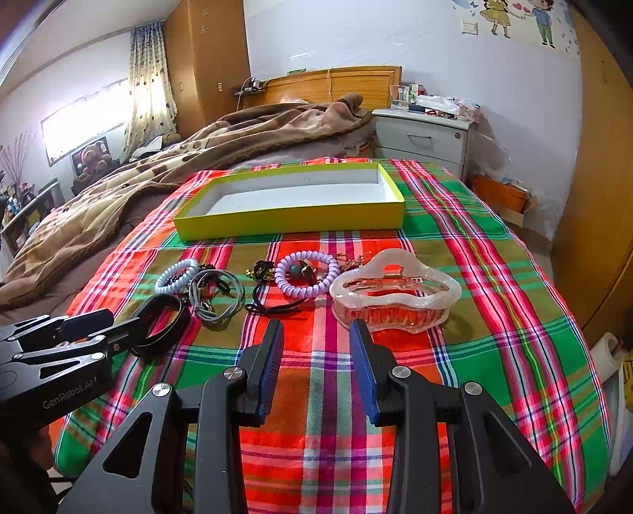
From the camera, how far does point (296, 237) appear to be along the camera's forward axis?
264 millimetres

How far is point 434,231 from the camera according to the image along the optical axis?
254mm

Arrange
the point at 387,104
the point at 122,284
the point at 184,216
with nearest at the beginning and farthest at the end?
the point at 122,284, the point at 184,216, the point at 387,104

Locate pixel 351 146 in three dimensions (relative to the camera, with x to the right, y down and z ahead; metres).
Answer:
(0.147, -0.485, 0.899)

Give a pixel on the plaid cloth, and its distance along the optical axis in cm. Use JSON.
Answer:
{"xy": [495, 277], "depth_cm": 19.2}

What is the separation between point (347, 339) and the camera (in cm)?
16.4

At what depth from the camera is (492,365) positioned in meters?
0.126

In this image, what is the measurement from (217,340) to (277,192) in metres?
0.259

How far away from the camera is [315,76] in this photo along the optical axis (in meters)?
1.278

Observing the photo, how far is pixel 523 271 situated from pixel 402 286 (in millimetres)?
163

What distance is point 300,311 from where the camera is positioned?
186 mm

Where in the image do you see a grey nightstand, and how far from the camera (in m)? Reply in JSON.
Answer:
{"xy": [423, 138], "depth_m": 0.786}

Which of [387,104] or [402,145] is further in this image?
[387,104]

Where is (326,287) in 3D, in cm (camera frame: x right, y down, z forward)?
(0.9, 1.7, 18.7)

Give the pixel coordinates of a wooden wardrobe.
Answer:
(601, 198)

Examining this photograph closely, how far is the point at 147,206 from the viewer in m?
0.504

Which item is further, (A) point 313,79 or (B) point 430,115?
(A) point 313,79

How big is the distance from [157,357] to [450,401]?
0.196 m

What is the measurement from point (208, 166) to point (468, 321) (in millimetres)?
698

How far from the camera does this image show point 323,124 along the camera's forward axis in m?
0.911
